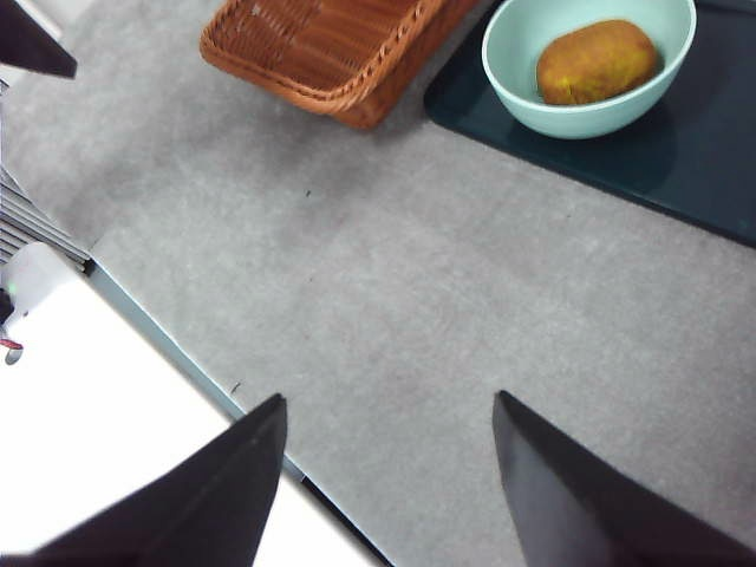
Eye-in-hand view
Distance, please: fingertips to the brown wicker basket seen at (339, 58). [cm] 40.9 centimeters
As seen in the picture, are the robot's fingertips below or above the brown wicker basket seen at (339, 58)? Below
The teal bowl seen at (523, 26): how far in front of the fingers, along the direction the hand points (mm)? 292 millimeters
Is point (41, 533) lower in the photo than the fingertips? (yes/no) Yes
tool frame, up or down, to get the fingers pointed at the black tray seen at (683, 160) Up
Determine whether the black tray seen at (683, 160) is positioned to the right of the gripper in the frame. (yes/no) Yes
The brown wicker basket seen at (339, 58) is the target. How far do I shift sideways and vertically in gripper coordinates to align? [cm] Left: 4.1 centimeters and up: 8.5 centimeters
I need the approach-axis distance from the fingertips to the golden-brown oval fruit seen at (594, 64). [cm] 23.8 centimeters
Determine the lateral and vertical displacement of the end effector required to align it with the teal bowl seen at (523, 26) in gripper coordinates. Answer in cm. Right: 9.1 centimeters and up: 10.2 centimeters
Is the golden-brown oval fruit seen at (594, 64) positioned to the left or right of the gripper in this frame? Right
